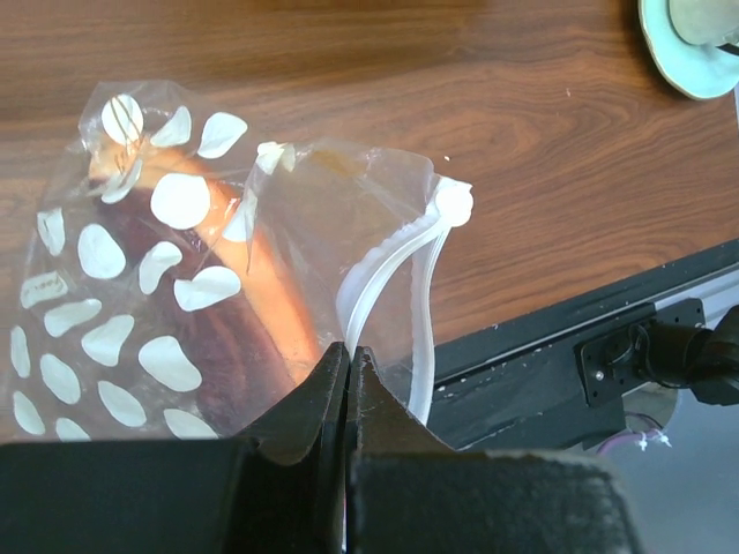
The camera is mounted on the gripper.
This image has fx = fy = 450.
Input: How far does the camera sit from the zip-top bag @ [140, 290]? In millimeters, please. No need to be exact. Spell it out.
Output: Two hundred seventy-five millimetres
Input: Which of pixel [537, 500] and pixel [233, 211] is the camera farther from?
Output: Pixel [233, 211]
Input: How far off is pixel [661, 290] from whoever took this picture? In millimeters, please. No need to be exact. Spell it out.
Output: Five hundred twenty-three millimetres
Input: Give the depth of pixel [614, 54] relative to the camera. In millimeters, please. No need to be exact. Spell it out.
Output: Four hundred seventy-nine millimetres
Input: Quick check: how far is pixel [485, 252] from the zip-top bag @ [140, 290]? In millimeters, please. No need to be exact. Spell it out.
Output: Two hundred ninety millimetres
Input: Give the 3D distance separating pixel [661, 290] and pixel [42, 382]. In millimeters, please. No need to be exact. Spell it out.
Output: Five hundred ninety-six millimetres
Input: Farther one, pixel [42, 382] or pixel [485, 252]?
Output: Pixel [485, 252]
